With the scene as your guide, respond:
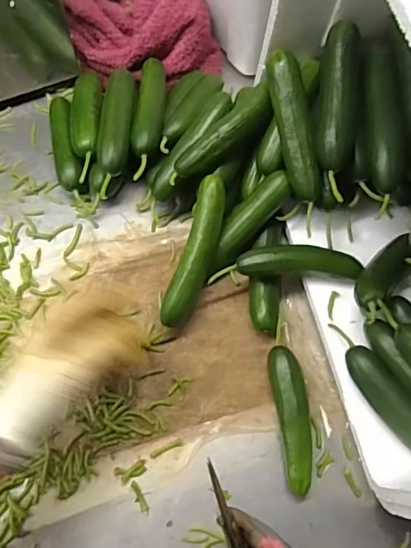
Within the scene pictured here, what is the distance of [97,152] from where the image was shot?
47.8 centimetres

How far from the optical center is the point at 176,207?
0.516 meters

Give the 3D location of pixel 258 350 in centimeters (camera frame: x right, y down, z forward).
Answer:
(5.3, 7.6, 47.5)

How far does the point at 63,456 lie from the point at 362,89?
43.1cm

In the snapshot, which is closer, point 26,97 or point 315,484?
point 315,484

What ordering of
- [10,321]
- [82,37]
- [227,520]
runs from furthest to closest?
[82,37] > [10,321] > [227,520]

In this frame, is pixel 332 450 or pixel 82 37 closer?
pixel 332 450

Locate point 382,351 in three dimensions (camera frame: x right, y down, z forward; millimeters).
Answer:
(156, 68, 425)

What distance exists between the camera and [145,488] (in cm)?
42.4

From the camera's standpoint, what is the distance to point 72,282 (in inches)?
19.10

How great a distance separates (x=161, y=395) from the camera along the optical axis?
0.452m

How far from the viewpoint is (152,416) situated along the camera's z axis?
1.456ft

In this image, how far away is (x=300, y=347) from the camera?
477 mm

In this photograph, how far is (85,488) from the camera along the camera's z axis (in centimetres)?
41.9

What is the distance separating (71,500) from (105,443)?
0.179 ft

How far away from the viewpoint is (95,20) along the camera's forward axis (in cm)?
52.9

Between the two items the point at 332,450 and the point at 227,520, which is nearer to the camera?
the point at 227,520

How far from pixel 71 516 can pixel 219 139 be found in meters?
0.365

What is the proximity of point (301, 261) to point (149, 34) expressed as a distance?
0.968 ft

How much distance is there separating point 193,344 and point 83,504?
0.174 m

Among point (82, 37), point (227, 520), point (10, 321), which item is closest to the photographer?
point (227, 520)

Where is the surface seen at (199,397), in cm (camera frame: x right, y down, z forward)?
(-0.5, 11.8, 45.5)

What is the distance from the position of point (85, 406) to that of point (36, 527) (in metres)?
0.108
